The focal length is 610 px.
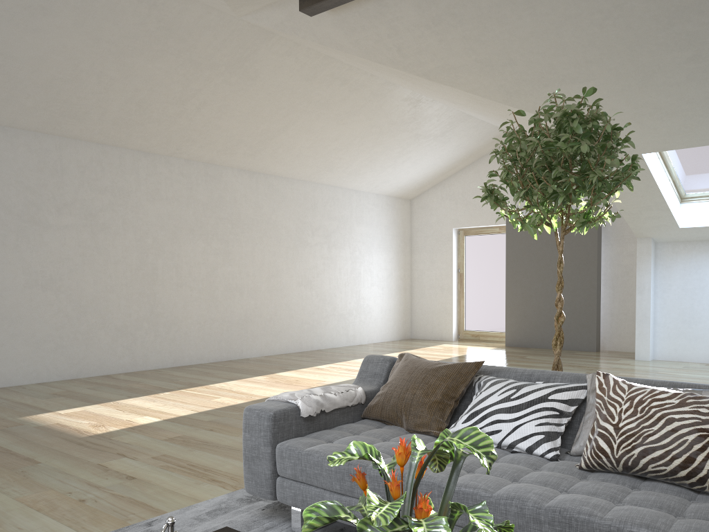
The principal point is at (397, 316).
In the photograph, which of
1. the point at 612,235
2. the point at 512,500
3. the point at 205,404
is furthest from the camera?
the point at 612,235

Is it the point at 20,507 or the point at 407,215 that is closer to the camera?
the point at 20,507

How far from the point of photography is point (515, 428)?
243 cm

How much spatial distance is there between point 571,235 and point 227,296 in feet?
17.9

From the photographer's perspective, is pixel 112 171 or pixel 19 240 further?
pixel 112 171

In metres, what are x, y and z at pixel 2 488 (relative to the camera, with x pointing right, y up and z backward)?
(-2.10, -0.91, -3.27)

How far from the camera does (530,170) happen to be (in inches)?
122

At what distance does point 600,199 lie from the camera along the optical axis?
9.61 feet

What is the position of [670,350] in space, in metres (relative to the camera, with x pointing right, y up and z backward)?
(3.82, -0.46, -8.59)

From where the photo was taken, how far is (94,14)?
5.45 metres

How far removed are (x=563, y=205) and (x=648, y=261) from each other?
6194 mm

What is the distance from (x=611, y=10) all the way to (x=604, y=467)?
13.7 ft

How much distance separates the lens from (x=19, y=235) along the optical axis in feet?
21.8

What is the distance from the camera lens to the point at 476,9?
17.1 feet

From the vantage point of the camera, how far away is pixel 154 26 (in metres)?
5.79

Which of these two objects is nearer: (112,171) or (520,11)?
(520,11)

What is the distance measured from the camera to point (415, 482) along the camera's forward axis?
113cm

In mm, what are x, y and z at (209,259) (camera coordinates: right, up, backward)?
(-2615, 802, -8566)

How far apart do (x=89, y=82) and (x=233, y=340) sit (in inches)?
153

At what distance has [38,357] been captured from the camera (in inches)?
269

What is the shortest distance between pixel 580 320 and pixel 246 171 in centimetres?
568

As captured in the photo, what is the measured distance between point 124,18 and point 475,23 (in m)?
3.17

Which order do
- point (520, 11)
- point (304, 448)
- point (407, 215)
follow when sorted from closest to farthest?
point (304, 448) < point (520, 11) < point (407, 215)
